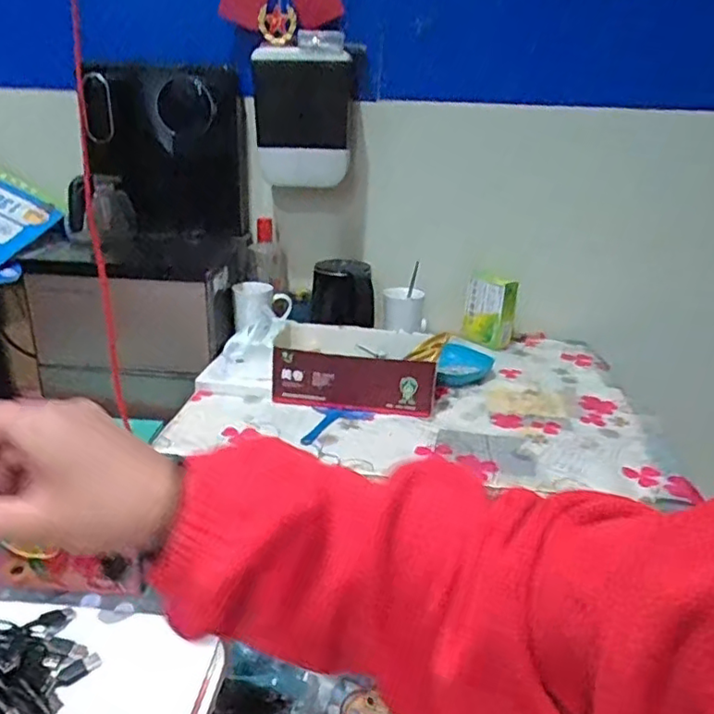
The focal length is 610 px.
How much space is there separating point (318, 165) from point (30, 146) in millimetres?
591

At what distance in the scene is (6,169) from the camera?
48.31 inches

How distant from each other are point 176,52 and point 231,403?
0.721m

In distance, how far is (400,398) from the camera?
94.0 centimetres

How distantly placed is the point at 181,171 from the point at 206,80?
0.558 ft

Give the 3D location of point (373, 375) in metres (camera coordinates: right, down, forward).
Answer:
(0.025, 0.029, 0.931)

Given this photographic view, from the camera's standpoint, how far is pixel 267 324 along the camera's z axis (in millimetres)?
1054

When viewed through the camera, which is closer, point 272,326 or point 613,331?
point 272,326

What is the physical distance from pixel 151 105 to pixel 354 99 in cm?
35.8

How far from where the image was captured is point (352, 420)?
36.75 inches

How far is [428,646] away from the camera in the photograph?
0.338 m

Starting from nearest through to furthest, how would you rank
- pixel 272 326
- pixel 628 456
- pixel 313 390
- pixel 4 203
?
pixel 628 456 → pixel 313 390 → pixel 272 326 → pixel 4 203

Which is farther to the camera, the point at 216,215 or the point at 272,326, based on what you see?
the point at 216,215

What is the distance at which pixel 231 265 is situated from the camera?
1246 mm

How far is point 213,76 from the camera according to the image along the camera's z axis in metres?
1.045

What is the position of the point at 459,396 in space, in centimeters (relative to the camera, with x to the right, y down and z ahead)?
(16.7, 6.4, 100.5)

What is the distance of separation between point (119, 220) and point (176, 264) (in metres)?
0.130

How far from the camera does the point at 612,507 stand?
14.04 inches

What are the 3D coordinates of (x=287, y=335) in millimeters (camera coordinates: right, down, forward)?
(-120, -37, 1055)

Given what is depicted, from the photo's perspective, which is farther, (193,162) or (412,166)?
(412,166)

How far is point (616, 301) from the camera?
5.249 feet

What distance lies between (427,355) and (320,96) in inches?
20.22

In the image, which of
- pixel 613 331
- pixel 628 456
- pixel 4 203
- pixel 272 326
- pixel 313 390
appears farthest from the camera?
pixel 613 331
